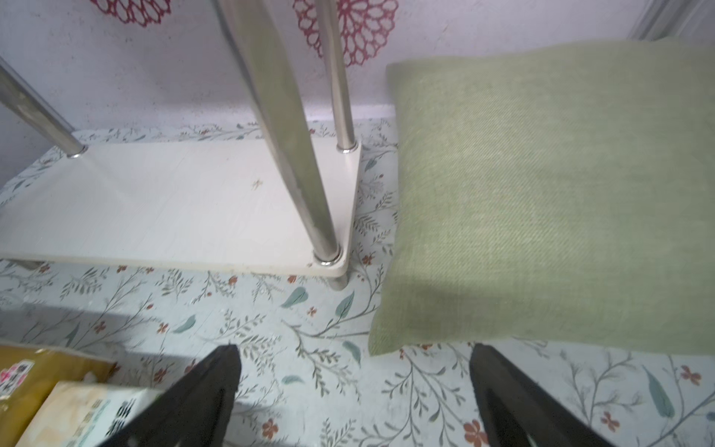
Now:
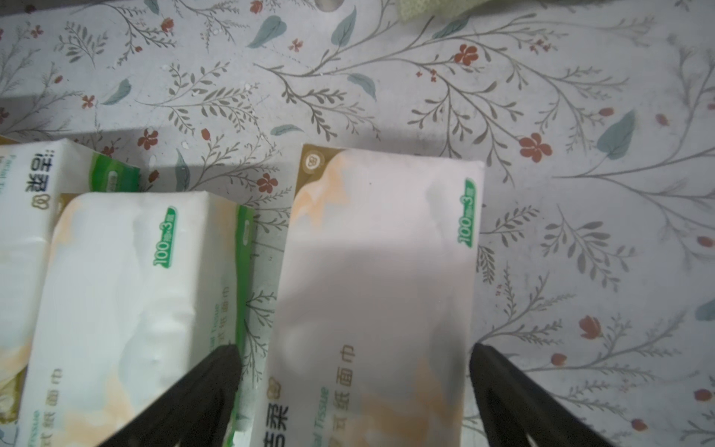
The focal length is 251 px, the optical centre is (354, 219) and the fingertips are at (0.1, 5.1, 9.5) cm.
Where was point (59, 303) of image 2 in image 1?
out of view
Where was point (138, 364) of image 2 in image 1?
out of view
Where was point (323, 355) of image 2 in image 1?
out of view
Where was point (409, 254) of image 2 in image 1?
out of view
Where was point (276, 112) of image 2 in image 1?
[289, 363]
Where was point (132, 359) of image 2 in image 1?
out of view
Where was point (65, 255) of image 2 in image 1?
out of view
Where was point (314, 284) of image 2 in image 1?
out of view
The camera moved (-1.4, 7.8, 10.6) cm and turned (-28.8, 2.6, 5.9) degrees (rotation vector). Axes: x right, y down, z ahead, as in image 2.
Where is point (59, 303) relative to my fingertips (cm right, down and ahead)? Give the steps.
Match in image 1: out of view, so can't triangulate
Estimated depth ≈ 12.0 cm
Right of the camera ≈ -14.1 cm
Down from the camera ≈ 3.7 cm
From the fingertips = (right, down, depth) - fingertips = (-14.1, 3.7, 12.0) - (0.1, 5.1, 9.5) = (-14.2, -1.4, 2.5) cm
Between the fingers? no
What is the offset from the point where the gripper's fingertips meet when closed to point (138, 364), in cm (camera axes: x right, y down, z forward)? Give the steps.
Match in image 1: out of view, so can't triangulate
Estimated depth ≈ 11.0 cm
Right of the camera ≈ -9.5 cm
Down from the camera ≈ 5.9 cm
From the fingertips = (right, down, depth) - fingertips = (-9.5, 5.9, 11.0) - (0.1, 5.1, 9.5) = (-9.6, 0.8, 1.5) cm
Between the fingers? no
